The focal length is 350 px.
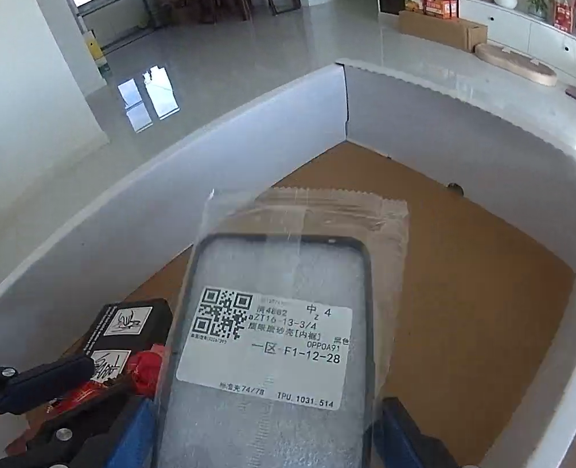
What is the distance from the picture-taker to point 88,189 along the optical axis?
1.612 metres

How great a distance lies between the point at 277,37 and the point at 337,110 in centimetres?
289.9

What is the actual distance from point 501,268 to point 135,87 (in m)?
3.024

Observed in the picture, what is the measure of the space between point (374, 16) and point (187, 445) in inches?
145.10

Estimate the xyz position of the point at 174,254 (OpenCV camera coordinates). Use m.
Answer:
(-0.104, 0.017, 0.312)

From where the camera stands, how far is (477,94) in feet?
5.449

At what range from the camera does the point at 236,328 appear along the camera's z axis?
11.5 centimetres

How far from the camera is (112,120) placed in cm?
219.4

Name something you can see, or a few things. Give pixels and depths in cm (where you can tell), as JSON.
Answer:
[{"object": "box", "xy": [198, 156], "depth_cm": 28.3}, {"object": "clear plastic bag", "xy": [267, 420]}]

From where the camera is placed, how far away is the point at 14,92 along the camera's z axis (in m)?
1.296

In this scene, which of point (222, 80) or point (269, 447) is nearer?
point (269, 447)

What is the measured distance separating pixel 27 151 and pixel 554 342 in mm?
2133

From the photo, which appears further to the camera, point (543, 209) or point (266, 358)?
point (543, 209)

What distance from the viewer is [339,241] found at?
0.433 ft

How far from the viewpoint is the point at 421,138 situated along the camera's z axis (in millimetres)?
321

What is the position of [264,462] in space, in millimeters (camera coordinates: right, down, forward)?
(-6, 66, 87)

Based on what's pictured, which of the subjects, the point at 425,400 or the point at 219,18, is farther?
the point at 219,18

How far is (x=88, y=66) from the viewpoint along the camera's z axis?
8.255 ft
